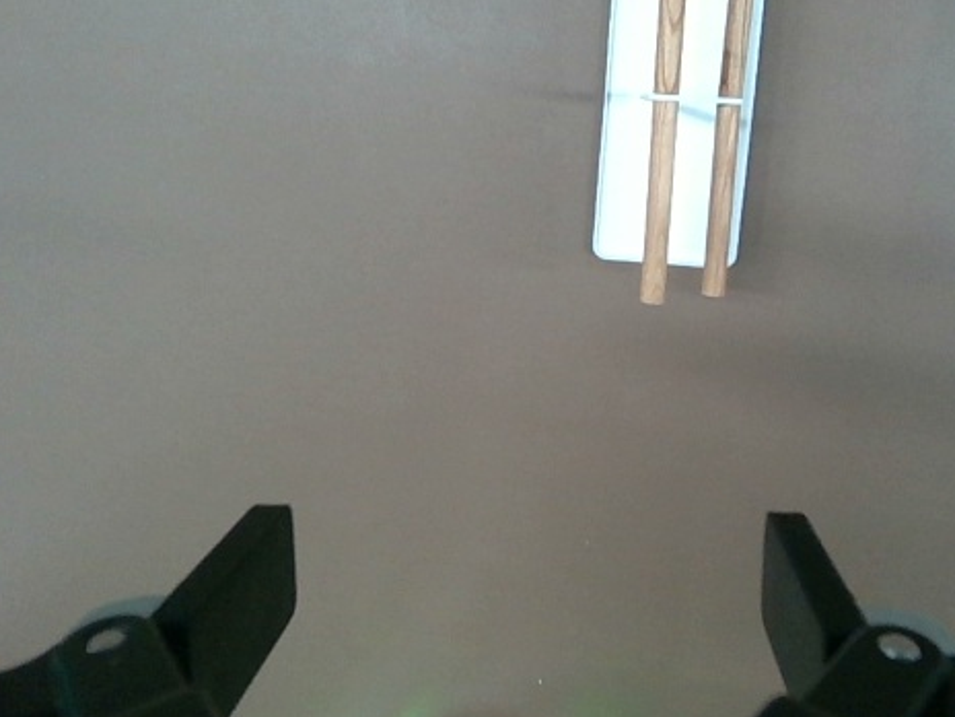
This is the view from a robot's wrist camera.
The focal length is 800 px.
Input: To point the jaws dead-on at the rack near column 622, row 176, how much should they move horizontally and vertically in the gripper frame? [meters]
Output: 0.040 meters to the right / 0.083 meters up
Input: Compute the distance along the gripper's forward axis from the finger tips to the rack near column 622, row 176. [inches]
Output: Approx. 16.6 inches
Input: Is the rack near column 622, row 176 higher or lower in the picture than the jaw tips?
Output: Higher
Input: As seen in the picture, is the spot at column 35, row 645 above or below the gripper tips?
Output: Below
